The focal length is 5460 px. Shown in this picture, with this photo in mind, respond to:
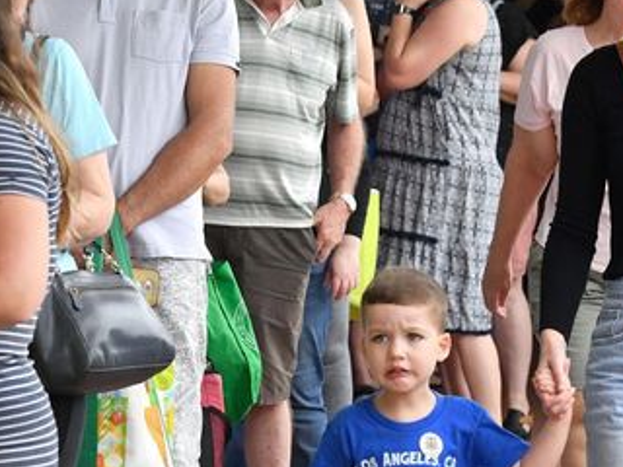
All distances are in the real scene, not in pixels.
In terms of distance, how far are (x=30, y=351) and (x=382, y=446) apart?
124cm

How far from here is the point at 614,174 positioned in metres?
10.2

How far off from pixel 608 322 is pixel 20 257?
78.0 inches

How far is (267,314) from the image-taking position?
576 inches

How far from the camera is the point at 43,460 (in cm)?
880

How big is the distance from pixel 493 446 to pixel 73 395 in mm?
1132

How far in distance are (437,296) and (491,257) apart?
35 centimetres

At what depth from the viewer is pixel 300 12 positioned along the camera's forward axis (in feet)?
48.8

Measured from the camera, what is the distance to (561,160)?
34.5ft

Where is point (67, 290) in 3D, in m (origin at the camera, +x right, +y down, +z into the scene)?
(-0.44, 0.10, 9.82)

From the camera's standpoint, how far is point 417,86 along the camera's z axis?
17802mm

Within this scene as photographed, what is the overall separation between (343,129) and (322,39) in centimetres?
60

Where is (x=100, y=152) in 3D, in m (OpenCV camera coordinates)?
(-0.41, -0.16, 10.51)

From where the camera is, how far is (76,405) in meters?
9.92

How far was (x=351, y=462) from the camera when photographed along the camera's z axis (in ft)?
35.4

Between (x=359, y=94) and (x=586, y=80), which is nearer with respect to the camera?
(x=586, y=80)

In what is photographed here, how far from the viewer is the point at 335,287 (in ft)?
50.7

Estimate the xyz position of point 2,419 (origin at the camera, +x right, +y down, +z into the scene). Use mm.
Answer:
(-491, 296, 8684)

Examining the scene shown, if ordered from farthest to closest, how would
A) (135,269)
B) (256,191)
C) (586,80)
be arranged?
(256,191) → (135,269) → (586,80)

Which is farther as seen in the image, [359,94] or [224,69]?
[359,94]

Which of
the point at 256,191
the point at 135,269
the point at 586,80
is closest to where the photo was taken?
the point at 586,80

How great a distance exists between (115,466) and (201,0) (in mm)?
1469
